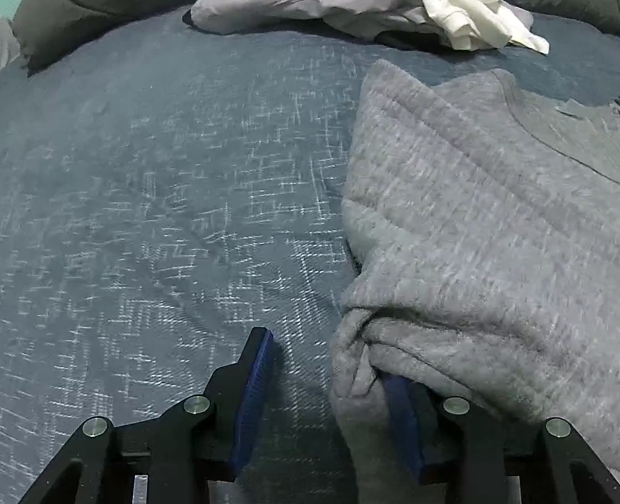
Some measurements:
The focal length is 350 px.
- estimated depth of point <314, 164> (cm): 20.7
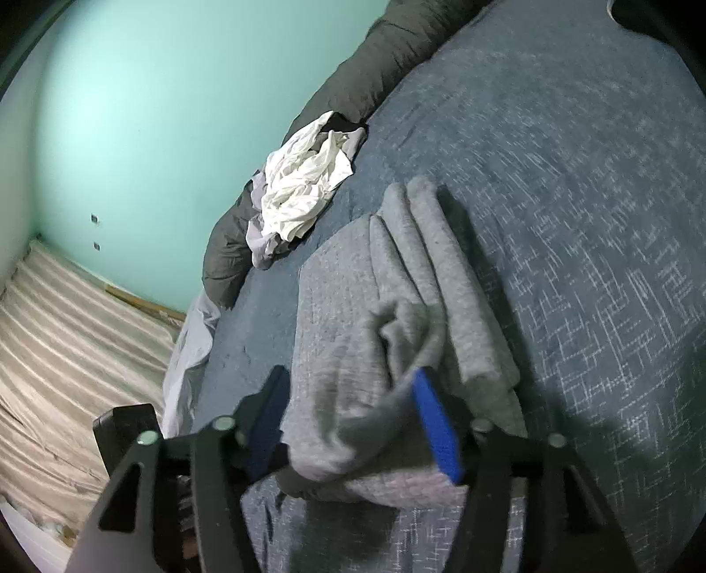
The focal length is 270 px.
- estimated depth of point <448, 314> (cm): 16.2
